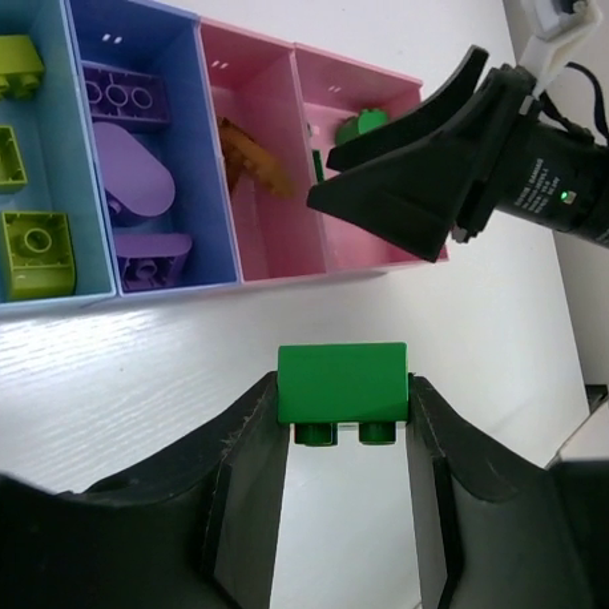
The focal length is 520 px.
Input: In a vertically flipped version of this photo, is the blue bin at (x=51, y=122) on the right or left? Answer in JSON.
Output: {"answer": "left"}
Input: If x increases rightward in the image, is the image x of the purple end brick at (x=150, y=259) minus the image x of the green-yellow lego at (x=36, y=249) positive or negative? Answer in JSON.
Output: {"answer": "positive"}
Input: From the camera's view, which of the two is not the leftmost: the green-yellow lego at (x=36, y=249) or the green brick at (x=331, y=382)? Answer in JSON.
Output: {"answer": "the green brick"}
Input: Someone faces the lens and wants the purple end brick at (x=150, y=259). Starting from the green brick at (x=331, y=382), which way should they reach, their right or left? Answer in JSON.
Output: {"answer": "right"}
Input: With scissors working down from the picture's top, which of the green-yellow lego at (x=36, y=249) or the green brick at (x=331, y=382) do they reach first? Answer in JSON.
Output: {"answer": "the green-yellow lego"}
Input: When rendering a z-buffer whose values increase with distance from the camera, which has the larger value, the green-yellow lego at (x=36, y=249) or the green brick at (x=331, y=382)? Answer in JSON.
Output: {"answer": "the green-yellow lego"}
